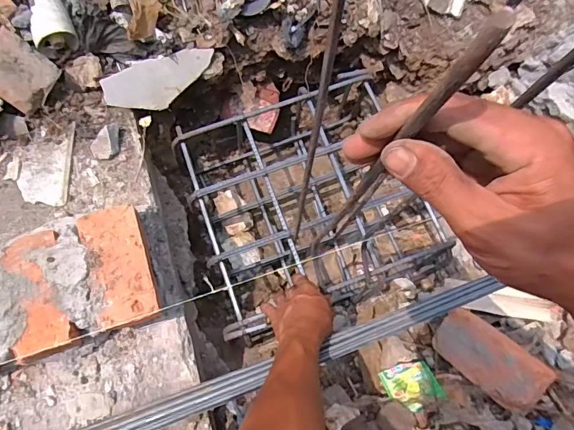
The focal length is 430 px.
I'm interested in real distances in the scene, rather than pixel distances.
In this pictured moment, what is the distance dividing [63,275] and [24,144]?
25.7cm

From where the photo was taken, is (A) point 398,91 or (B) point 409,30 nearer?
(B) point 409,30

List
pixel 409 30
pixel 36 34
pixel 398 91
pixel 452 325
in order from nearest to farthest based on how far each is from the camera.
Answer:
pixel 36 34 < pixel 452 325 < pixel 409 30 < pixel 398 91

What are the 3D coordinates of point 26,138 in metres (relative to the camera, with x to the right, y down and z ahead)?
(-0.410, -0.120, 0.645)

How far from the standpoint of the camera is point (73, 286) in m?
0.522

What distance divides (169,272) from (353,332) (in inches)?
10.85

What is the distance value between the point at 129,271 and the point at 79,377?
0.551 ft

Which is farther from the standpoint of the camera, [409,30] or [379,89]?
[379,89]

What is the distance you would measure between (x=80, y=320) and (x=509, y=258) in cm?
48.8

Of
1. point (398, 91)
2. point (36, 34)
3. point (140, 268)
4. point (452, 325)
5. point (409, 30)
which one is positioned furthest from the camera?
point (398, 91)

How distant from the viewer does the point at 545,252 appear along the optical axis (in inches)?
8.29

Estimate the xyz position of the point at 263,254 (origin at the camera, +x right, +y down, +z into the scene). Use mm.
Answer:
(-52, 84, 921)

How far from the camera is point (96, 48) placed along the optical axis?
66.5cm

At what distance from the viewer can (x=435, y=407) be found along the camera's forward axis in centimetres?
63.9

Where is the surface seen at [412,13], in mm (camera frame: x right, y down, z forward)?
(223, -360, 790)

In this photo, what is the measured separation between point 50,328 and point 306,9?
2.126 ft

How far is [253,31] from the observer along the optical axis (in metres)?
0.758

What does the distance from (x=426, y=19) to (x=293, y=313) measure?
22.90 inches

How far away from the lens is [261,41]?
77.1 cm

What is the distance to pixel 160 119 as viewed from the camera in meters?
0.796

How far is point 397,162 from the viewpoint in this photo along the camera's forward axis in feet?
0.737

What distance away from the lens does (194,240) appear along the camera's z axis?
0.854m

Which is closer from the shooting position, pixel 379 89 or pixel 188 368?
pixel 188 368
